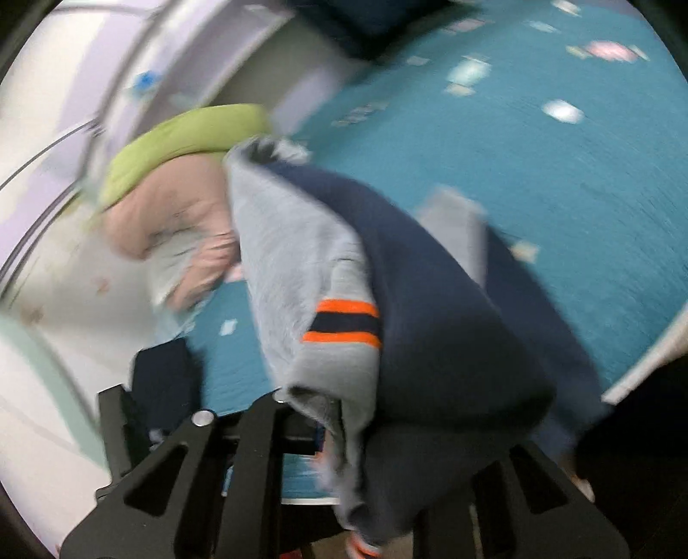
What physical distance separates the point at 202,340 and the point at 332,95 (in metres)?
0.97

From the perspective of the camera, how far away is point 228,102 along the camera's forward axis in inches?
32.66

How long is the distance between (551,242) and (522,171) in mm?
97

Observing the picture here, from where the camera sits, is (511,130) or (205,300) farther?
(205,300)

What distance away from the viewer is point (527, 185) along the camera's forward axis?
0.715 feet

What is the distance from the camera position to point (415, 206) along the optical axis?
0.32 metres

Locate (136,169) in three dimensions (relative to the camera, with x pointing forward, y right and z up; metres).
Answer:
(0.561, -0.609, 0.335)

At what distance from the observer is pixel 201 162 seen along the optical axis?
58.0 cm

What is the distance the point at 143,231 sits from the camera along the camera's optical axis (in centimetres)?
59.6

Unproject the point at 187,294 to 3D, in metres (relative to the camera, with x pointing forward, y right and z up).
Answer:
(0.705, -0.465, -0.035)

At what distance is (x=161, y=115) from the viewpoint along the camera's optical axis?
72.8cm

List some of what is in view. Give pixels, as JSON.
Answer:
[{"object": "grey sweatshirt", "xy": [300, 267]}]

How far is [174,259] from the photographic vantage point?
67.4 cm

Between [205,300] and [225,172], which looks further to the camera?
[205,300]

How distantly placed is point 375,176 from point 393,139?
0.297 feet

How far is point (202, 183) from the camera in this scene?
57.1 cm

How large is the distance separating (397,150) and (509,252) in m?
0.28
